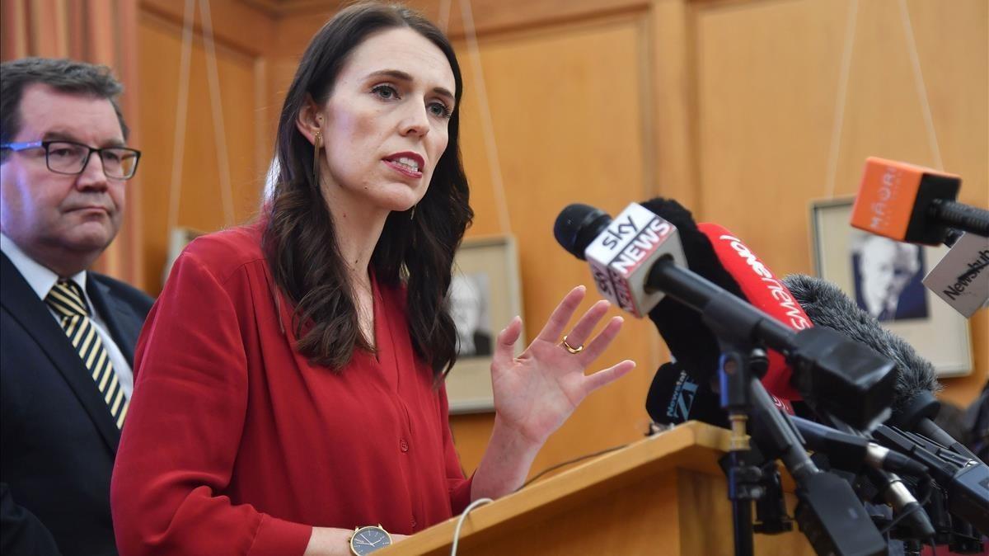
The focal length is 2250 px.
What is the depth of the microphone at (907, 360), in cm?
183.8
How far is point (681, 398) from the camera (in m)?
1.787
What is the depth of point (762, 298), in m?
1.678
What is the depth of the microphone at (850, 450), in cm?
161.1
